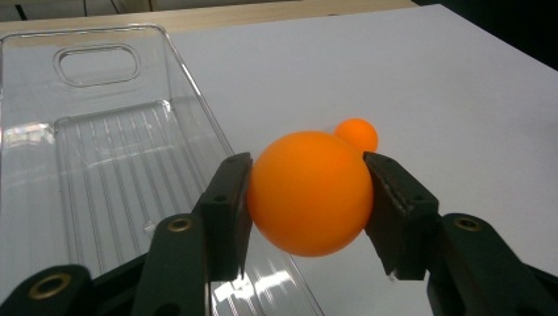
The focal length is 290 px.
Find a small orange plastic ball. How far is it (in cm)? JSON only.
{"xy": [311, 192], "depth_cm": 7.0}
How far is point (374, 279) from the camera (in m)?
0.195
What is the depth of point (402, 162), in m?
0.272
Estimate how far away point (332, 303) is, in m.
0.180
